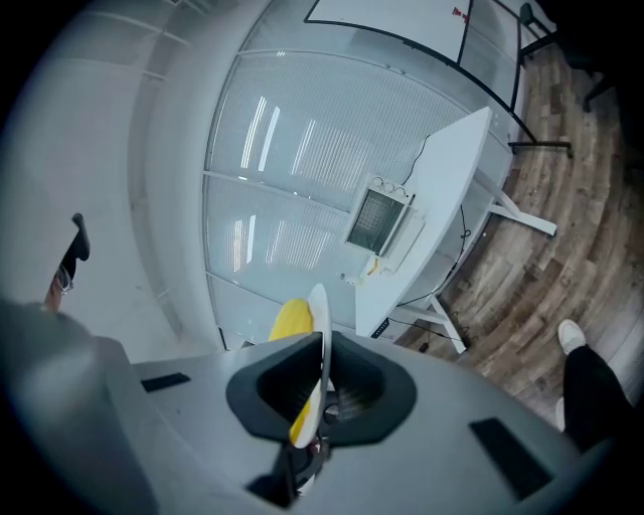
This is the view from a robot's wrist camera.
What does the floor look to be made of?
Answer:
It looks like wood or wood-effect planks.
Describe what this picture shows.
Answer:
A wide-angle view from a gripper shows its dark jaws around a yellow and white object, with a table holding a boxy appliance in front of a frosted partition and a person's leg at the right.
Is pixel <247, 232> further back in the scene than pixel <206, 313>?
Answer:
No.
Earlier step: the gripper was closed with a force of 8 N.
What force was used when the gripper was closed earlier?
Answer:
8 N
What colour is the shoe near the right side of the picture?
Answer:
White
